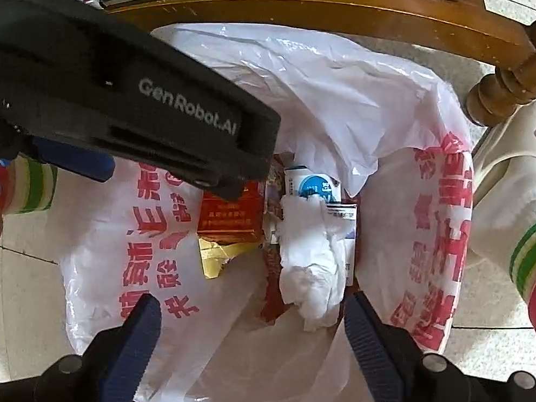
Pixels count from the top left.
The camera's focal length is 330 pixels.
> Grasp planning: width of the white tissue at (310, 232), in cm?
roughly 6.1 centimeters
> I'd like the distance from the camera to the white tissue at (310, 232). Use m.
I'd say 0.304 meters.
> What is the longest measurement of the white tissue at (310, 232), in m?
My estimate is 0.114 meters.
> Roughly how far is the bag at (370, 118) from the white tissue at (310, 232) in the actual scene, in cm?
approx 13.6 centimeters
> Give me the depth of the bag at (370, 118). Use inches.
The depth is 7.6 inches.
